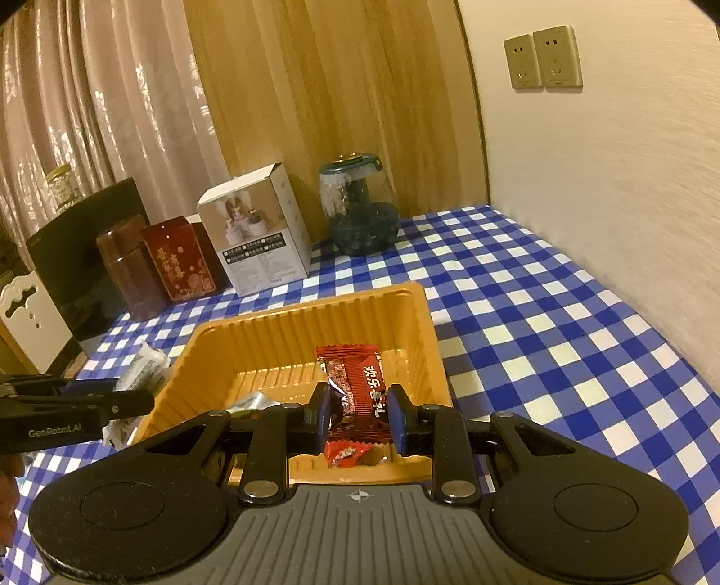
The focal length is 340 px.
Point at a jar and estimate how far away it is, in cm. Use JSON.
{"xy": [356, 190], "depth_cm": 51.1}
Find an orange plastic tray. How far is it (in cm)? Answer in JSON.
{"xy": [266, 352], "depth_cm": 38.0}
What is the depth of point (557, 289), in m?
0.381
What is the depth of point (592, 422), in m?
0.224
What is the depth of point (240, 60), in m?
0.457
